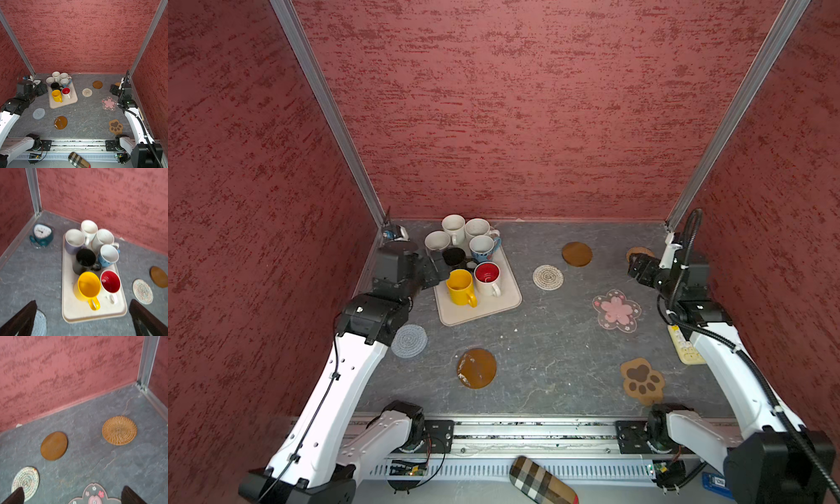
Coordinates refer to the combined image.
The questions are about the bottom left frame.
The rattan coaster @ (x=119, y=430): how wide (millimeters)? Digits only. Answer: 108
